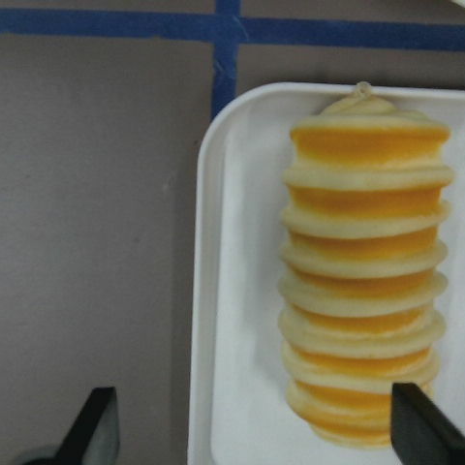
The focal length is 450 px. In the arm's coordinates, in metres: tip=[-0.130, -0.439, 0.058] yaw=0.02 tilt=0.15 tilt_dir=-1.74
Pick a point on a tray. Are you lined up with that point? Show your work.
Tray: at (242, 421)
Spot straight below the gripper: (245, 320)
Gap right in the image ≈ -0.002 m
Gap up in the image ≈ -0.060 m
Image right, in the arm's axes = (cos(yaw), sin(yaw)) = (cos(0.02), sin(0.02)) = (1.000, 0.020)
Image up, in the arm's axes = (-sin(yaw), cos(yaw)) = (-0.020, 1.000)
Move = gap right · image right + gap up · image up = -0.002 · (1.000, 0.020) + (-0.060) · (-0.020, 1.000) = (-0.001, -0.060) m
Target = tip + move = (-0.130, -0.439) + (-0.001, -0.060) = (-0.131, -0.499) m
Distance to move = √((-0.001)² + (-0.060)²) = 0.060 m
Lined up (within 0.02 m)? 0.060 ≥ 0.02, so no
